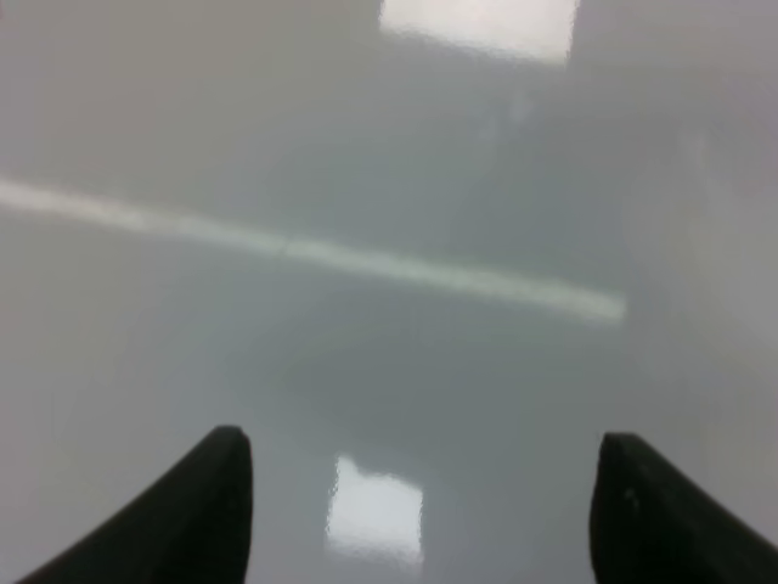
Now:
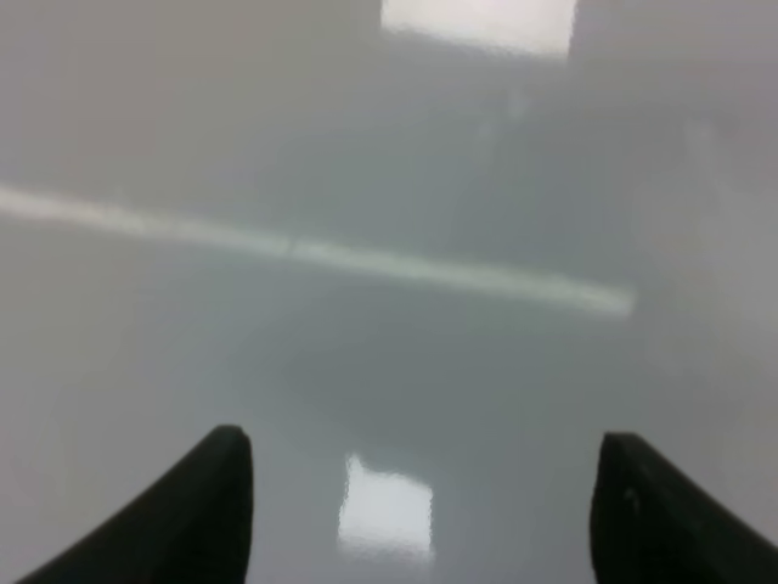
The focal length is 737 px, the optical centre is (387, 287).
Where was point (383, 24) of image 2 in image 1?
[384, 25]
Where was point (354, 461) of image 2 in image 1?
[345, 462]
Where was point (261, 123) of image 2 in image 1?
[261, 120]
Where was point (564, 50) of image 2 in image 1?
[565, 54]
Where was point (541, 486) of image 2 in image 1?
[533, 489]
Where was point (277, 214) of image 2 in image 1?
[275, 212]
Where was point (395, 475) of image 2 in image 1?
[388, 475]
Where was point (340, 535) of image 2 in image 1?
[330, 536]
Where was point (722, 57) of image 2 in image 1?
[723, 66]
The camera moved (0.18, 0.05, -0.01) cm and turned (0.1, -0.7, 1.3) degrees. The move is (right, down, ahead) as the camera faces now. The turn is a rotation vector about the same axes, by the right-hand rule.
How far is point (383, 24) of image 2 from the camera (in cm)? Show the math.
Match in image 1: (384, 25)
Lens distortion: small
Without the rotation = (384, 25) rotated by (-0.1, 0.7, -1.3) degrees = (387, 26)
Parallax in x = 387 − 383 = 4 px, too small to triangulate
Depth ≈ 24.3 cm
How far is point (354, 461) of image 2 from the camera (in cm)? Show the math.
Match in image 1: (345, 462)
Lens distortion: small
Without the rotation = (345, 462) rotated by (-0.1, 0.7, -1.3) degrees = (358, 464)
Parallax in x = 358 − 354 = 4 px, too small to triangulate
Depth ≈ 24.3 cm
